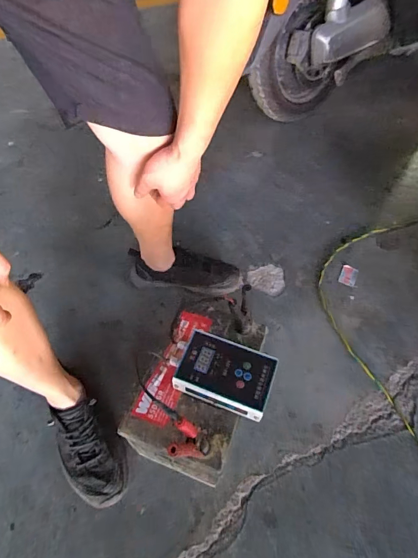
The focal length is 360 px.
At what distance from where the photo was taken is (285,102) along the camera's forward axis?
4.137ft

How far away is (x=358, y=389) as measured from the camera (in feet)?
2.506

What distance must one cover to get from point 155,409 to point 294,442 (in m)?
0.320

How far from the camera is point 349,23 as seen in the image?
3.669 feet

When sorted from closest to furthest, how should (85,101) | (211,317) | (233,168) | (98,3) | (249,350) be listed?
(98,3)
(85,101)
(249,350)
(211,317)
(233,168)

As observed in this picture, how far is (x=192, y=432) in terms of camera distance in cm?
46.4

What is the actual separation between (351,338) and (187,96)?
64.6 centimetres

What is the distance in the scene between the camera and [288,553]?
0.603m

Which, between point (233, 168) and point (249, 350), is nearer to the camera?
point (249, 350)

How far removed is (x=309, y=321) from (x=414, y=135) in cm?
101.3

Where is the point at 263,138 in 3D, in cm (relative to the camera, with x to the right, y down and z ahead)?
(19.8, -51.3, 130.5)

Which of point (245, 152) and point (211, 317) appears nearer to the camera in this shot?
point (211, 317)

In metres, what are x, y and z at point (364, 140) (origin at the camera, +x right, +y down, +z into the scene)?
(0.609, -0.543, 1.395)

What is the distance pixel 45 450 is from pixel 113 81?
2.233 ft

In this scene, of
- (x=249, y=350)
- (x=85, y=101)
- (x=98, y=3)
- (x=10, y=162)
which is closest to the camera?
(x=98, y=3)

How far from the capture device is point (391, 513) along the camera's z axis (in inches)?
25.09

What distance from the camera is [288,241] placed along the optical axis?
1040 mm

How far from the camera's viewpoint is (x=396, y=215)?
109.2cm

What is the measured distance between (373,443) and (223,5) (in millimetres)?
761

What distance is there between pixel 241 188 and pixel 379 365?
671 millimetres

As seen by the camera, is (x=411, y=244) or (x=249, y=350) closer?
(x=249, y=350)

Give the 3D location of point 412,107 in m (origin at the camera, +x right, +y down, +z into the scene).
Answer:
(0.831, -0.702, 1.456)

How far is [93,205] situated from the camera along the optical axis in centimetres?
117.0
